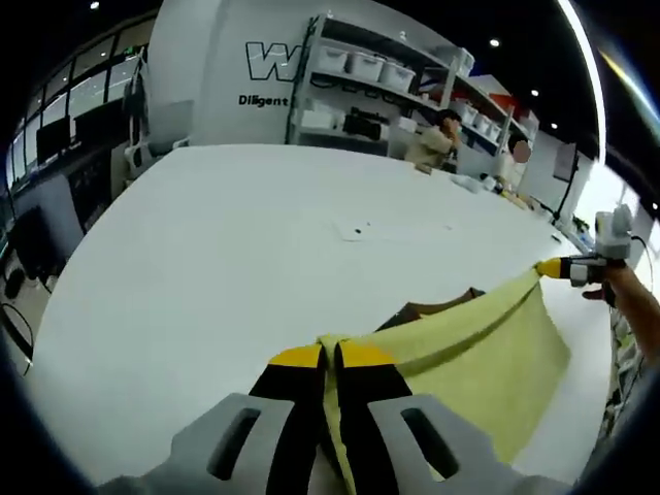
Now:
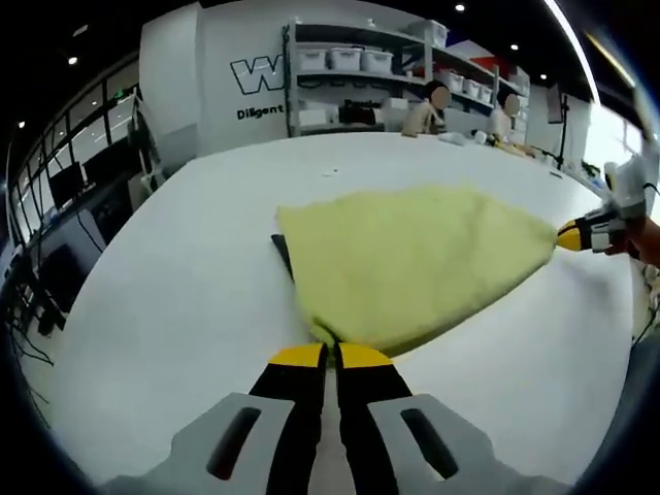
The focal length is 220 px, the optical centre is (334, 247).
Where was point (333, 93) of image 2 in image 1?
[343, 98]
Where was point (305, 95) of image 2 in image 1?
[314, 94]
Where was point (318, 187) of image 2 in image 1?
[337, 264]
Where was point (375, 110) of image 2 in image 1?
[382, 126]
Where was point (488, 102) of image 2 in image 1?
[494, 140]
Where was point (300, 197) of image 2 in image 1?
[314, 286]
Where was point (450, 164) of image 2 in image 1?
[473, 230]
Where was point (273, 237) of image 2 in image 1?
hidden
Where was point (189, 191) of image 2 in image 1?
[158, 209]
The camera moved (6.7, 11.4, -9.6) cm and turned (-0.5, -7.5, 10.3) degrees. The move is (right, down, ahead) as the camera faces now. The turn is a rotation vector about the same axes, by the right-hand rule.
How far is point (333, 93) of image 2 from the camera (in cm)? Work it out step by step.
In image 1: (343, 98)
Lens distortion: too large to triangulate
Depth by eye ≈ 212.0 cm
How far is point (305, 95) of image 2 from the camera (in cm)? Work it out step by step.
In image 1: (314, 94)
Lens distortion: too large to triangulate
Depth by eye ≈ 203.7 cm
